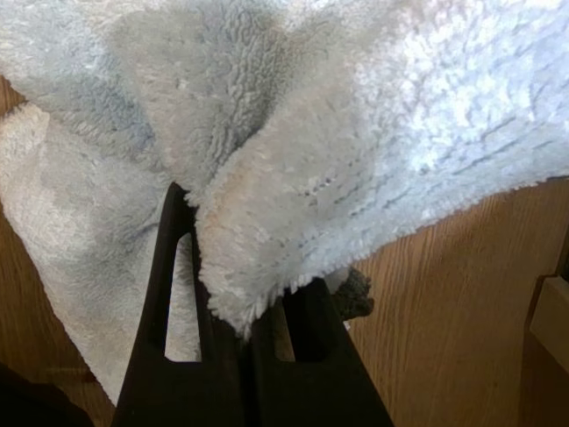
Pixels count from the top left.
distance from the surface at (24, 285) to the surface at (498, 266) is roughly 375 mm
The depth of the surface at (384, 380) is 470 mm.
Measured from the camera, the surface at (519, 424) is 479 mm away.
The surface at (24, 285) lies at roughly 464 mm from the camera.
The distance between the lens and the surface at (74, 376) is 509 mm.
